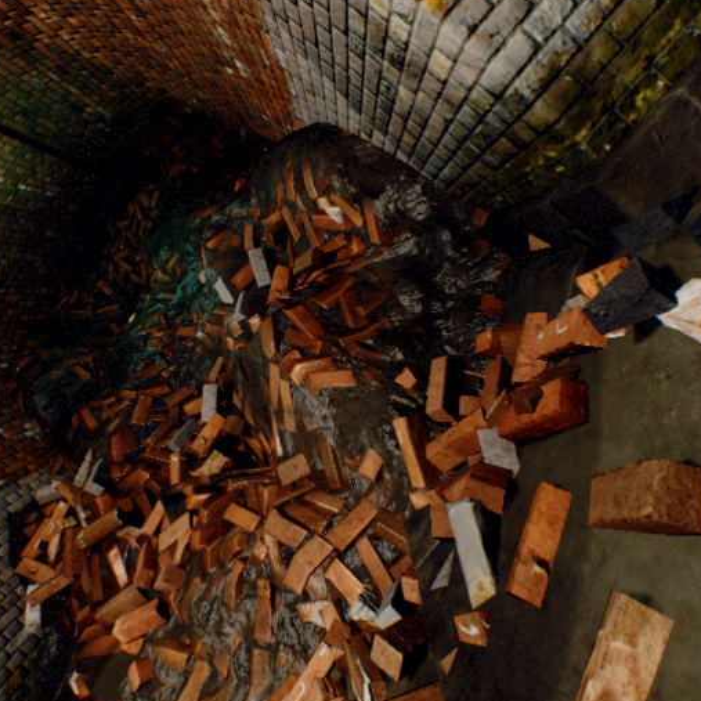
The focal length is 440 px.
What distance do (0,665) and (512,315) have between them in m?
4.33

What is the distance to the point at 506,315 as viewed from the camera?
2.24 meters

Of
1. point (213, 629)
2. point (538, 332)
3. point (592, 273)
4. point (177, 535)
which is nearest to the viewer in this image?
point (592, 273)

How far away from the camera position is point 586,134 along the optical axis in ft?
4.55

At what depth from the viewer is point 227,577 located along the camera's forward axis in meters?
2.33

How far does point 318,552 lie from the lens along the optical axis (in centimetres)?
222

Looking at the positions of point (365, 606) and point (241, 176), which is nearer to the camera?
point (365, 606)

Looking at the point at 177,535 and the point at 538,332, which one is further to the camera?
the point at 177,535

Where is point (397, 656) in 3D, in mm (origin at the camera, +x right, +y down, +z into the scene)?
(152, 1038, 1567)

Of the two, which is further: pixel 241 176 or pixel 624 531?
pixel 241 176

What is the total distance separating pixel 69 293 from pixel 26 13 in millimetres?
3984

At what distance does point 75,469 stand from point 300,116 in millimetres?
3571

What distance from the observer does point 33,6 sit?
3080 millimetres

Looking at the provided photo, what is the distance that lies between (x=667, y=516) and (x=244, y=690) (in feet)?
7.20

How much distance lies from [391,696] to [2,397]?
5.45m

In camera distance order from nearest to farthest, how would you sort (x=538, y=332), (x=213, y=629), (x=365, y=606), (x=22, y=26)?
(x=538, y=332), (x=365, y=606), (x=213, y=629), (x=22, y=26)

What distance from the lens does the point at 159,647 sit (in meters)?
2.46

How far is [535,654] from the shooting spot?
1.12 meters

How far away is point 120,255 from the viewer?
19.4 ft

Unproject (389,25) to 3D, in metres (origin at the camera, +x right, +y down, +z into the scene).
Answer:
(0.13, -1.14, 1.52)

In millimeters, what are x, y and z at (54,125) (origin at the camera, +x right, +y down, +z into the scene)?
(-3356, -2556, 4655)

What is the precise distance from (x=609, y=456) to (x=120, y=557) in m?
3.08

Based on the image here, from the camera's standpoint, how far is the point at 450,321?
2.46 meters
